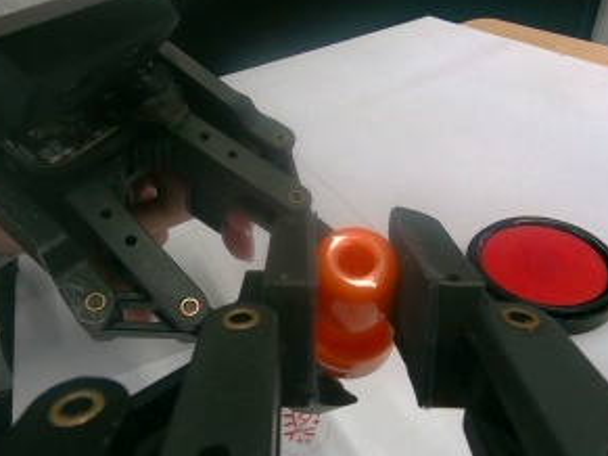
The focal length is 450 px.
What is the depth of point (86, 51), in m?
0.117
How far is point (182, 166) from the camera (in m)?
0.160
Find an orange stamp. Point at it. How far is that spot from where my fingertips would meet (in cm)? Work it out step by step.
Where the fingertips would meet: pixel (348, 256), depth ≈ 11.2 cm
Orange stamp: pixel (354, 285), depth ≈ 9.1 cm
Forward = object depth - fingertip depth = 9.1 - 11.2 = -2.1 cm
Right of the fingertips ≈ -0.1 cm
Down from the fingertips ≈ 0.4 cm
Total distance = √(forward² + right² + down²) = √((-2.1)² + (-0.1)² + 0.4²) = 2.1 cm
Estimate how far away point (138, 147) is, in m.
0.149
